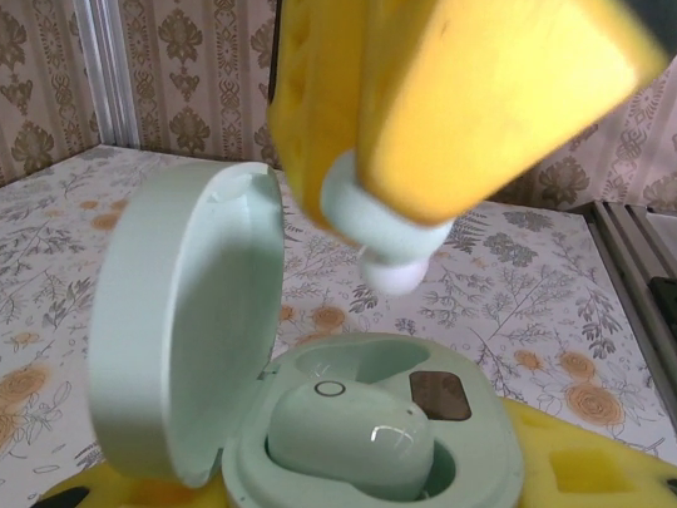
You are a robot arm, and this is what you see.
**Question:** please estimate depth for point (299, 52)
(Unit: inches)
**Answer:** 3.7 in.

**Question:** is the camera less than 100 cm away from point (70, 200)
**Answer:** Yes.

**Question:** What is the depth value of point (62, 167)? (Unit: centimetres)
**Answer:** 67.2 cm.

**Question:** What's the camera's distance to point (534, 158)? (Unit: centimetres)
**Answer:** 6.2 cm.

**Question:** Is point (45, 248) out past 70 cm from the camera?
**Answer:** No.

